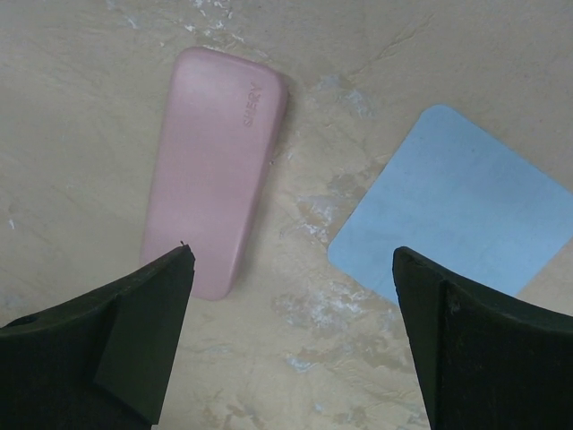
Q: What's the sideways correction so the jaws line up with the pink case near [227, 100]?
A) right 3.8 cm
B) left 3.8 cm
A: B
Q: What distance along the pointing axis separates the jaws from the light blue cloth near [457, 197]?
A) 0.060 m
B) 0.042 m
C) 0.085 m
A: C
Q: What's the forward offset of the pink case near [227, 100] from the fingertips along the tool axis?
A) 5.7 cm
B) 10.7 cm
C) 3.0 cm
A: B
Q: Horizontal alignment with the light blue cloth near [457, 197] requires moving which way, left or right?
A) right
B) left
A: A
